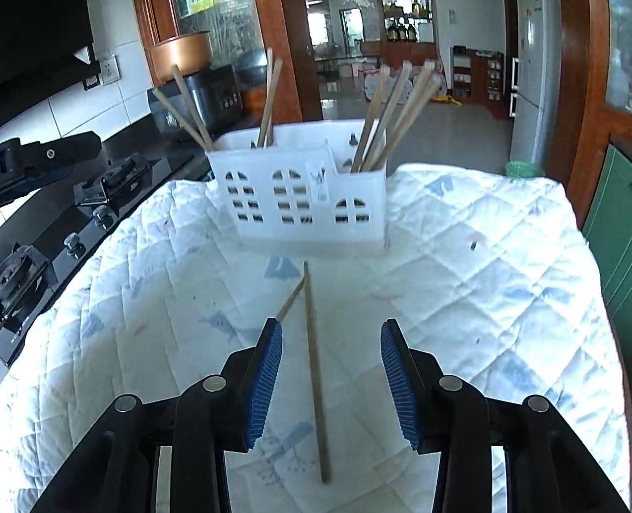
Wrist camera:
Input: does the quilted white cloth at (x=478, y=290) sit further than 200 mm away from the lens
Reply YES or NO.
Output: YES
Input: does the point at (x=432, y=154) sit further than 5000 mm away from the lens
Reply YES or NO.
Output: NO
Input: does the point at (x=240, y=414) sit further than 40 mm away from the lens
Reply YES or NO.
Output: YES
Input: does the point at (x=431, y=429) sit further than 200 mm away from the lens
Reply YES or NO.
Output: NO
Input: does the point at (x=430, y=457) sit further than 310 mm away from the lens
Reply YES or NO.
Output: NO
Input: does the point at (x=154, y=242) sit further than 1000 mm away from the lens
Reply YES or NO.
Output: NO
